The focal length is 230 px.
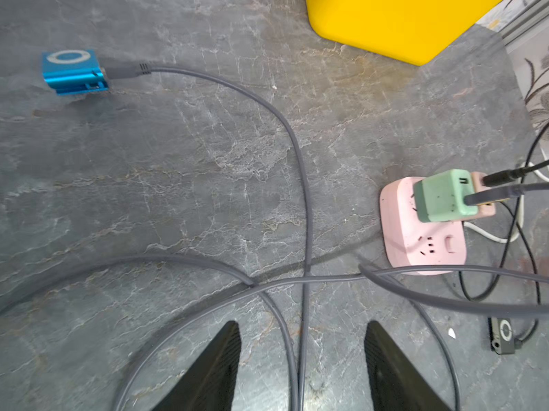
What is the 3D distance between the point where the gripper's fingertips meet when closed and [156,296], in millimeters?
117

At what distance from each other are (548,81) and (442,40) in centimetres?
45.2

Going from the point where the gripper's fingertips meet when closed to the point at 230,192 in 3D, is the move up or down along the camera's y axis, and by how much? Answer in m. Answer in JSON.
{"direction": "up", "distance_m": 0.059}

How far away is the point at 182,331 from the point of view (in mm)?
169

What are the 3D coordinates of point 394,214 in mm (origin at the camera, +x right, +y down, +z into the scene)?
(125, 9, 227)

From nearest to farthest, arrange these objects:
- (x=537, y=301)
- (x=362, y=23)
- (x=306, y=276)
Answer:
(x=306, y=276), (x=362, y=23), (x=537, y=301)

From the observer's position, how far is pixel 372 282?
8.89 inches

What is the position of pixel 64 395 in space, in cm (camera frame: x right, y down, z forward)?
(-11.7, 10.1, 14.5)

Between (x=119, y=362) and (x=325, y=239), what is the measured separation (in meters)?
0.17

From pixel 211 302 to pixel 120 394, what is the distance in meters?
0.07

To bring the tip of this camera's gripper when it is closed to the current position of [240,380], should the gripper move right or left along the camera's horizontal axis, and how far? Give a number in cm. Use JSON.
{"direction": "left", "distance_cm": 3.5}

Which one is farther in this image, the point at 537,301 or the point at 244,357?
the point at 537,301

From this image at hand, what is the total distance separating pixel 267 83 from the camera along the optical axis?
0.23 meters

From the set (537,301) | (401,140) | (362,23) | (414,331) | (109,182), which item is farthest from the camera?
(537,301)

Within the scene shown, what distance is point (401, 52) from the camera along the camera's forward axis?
0.985 ft

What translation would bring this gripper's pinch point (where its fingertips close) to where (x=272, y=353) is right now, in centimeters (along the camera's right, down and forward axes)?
(-1.1, 6.0, 8.8)

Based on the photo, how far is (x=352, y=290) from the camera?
21.7 centimetres

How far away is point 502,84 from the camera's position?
42.9 cm

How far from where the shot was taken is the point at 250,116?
22.1cm

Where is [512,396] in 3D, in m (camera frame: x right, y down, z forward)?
(0.299, 0.225, 0.258)

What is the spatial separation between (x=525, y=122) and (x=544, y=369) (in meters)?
0.44

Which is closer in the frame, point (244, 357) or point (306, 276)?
point (244, 357)

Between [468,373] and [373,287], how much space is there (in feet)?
0.53

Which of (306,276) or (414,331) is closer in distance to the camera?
(306,276)

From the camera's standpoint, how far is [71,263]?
15.9cm

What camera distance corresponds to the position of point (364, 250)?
231 millimetres

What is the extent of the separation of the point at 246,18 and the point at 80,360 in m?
0.30
